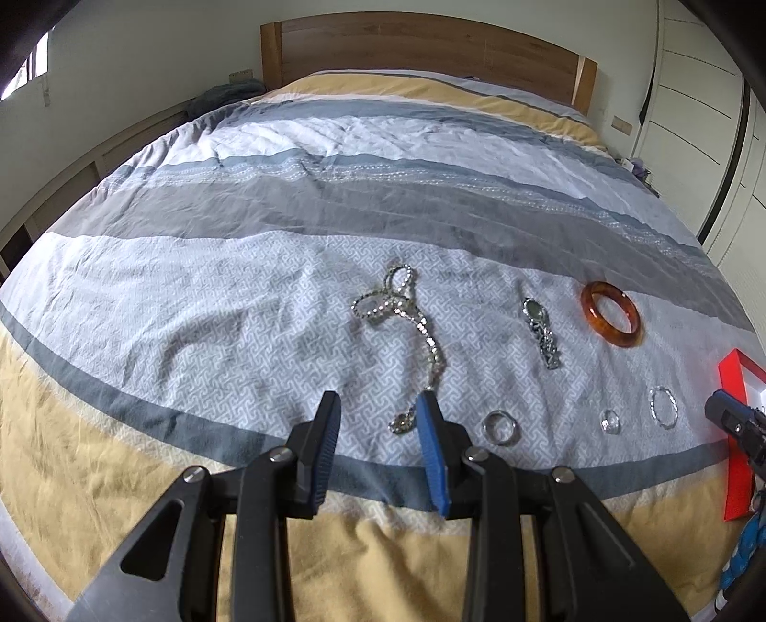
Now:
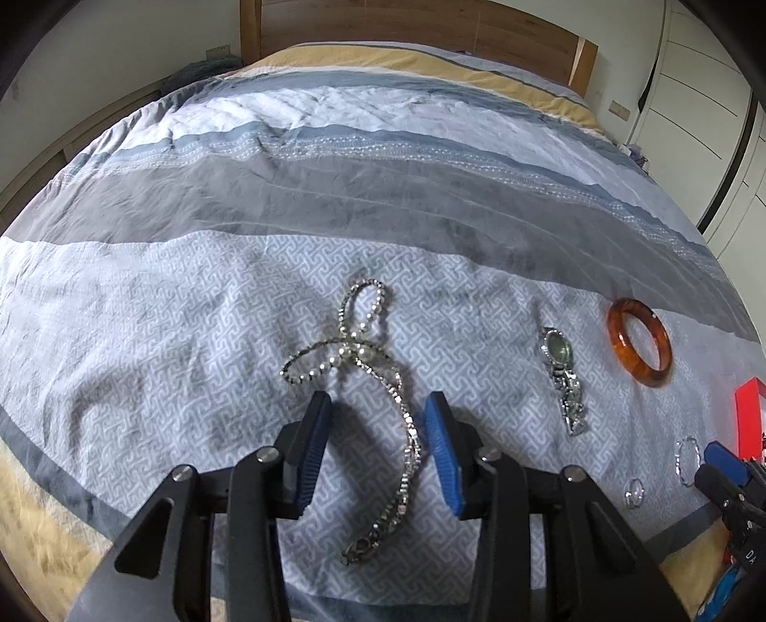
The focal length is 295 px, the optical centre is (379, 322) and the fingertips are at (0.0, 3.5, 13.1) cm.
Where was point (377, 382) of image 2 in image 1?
[410, 321]
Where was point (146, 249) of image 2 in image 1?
[224, 243]
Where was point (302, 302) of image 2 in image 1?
[358, 276]
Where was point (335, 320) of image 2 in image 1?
[380, 287]
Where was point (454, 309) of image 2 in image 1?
[459, 283]
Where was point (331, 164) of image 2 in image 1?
[366, 186]
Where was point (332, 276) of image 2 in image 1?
[376, 262]
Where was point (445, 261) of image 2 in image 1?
[452, 253]
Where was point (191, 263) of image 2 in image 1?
[271, 252]
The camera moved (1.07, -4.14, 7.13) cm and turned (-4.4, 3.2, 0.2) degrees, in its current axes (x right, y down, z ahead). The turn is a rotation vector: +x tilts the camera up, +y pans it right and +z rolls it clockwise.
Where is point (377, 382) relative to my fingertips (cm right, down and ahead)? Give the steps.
Same point in image 1: (410, 321)
Lens distortion: small
Without the rotation = (410, 321) rotated by (4.4, -3.2, -0.2) degrees = (393, 298)
Disparity in y = 298 − 382 = -84 px
Pixels from centre = 298 − 322 = -24 px
Depth = (focal length × move down − pixels from centre × move ahead) ÷ disparity = (295 × (-4.14) − (-24) × 7.13) ÷ (-84) = (-1221.3 − (-171.12)) ÷ (-84) = -1050.18 ÷ (-84) = 12.5 cm
Right of the camera = (x − centre x) × depth ÷ focal length = (377 − 379) × 12.5 ÷ 295 = -0.1 cm
Down from the camera = (y − centre y) × depth ÷ focal length = (382 − 322) × 12.5 ÷ 295 = 2.5 cm
From the fingertips = (right, down, depth) − fingertips = (-0.1, 2.5, 12.5) − (0.0, 3.5, 13.1) = (-0.1, -1.0, -0.6) cm
Between the fingers? maybe
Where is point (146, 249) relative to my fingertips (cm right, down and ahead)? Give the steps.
Same point in image 1: (224, 243)
Lens distortion: too large to triangulate
Depth ≈ 16.5 cm
Right of the camera ≈ -17.5 cm
Down from the camera ≈ -5.4 cm
From the fingertips = (right, down, depth) − fingertips = (-17.5, -5.4, 16.5) − (0.0, 3.5, 13.1) = (-17.5, -8.9, 3.4) cm
Between the fingers? no
